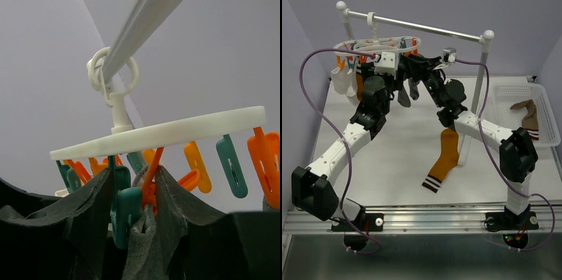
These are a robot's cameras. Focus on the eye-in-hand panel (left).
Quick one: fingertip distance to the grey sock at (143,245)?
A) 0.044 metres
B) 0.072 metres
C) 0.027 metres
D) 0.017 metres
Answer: A
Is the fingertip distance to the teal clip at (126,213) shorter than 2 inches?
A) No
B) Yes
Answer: B
